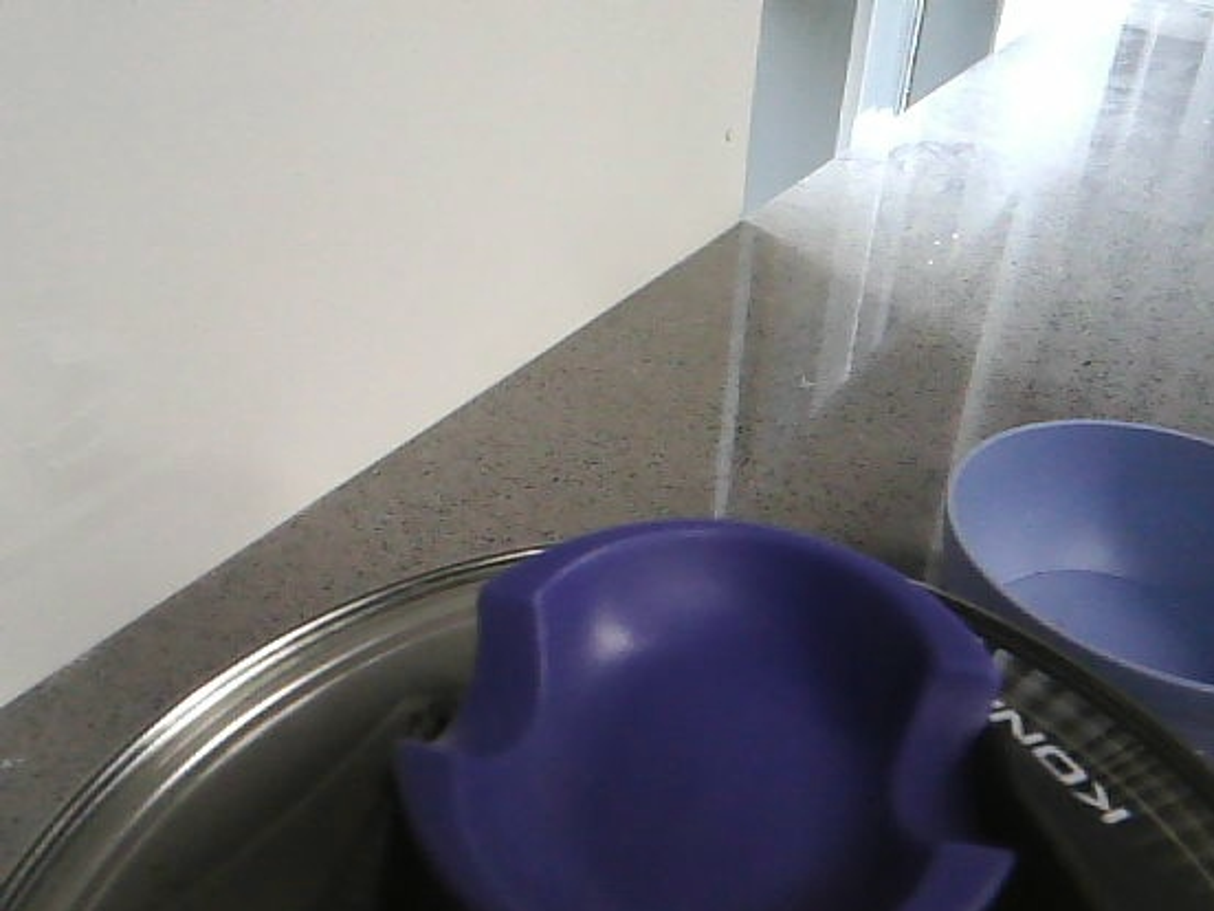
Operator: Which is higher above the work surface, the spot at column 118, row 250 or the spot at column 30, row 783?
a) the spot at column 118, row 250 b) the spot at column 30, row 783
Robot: a
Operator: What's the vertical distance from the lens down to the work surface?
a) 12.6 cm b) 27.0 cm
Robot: b
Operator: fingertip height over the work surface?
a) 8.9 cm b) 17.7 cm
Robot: b
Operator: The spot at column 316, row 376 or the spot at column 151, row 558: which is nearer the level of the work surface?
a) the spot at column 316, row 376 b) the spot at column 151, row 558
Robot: b
